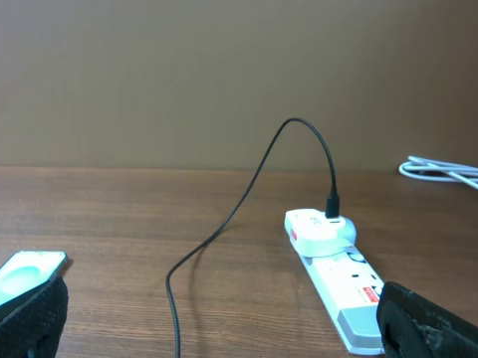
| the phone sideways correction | Left by 8.7 inches |
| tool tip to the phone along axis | 8.7 inches |
